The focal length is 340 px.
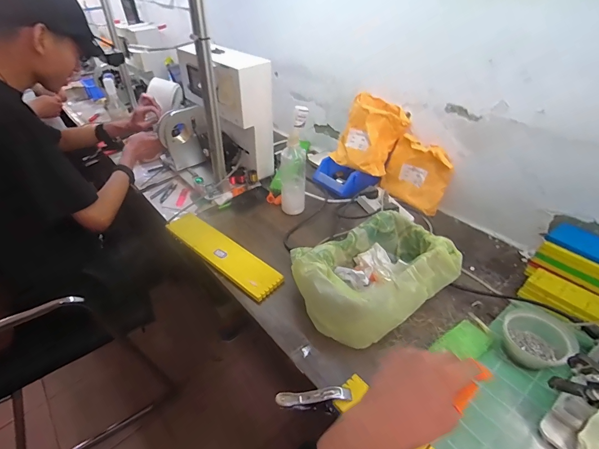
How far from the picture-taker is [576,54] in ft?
2.106

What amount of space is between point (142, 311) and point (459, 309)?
84.4 centimetres

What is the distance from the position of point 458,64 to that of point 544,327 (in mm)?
581

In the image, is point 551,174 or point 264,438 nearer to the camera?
point 551,174

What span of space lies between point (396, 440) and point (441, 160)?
0.662 meters

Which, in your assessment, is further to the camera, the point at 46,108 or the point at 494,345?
the point at 46,108

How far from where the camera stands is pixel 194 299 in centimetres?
123.9

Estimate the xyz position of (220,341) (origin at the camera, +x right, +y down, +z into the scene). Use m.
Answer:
(-0.304, 0.443, 1.251)

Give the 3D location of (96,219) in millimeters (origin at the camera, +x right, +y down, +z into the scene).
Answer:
(-508, -12, 792)

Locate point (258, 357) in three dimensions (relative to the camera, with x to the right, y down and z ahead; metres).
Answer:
(-0.160, 0.505, 1.268)

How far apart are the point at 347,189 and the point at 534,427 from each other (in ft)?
2.006

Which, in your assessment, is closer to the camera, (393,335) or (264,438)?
(393,335)

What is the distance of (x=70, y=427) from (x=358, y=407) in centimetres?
127.1

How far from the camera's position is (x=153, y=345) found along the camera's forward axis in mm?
1138

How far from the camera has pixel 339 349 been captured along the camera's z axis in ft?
1.978

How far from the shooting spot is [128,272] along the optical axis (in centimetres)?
96.8

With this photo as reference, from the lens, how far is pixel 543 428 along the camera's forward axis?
505mm

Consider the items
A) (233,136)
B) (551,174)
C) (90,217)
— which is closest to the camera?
(551,174)

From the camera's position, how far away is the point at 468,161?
0.820m

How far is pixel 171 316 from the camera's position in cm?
119.5

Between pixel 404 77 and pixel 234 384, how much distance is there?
3.816ft

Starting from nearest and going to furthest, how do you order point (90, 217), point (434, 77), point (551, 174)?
point (551, 174) < point (90, 217) < point (434, 77)

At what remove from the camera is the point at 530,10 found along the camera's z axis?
26.19 inches
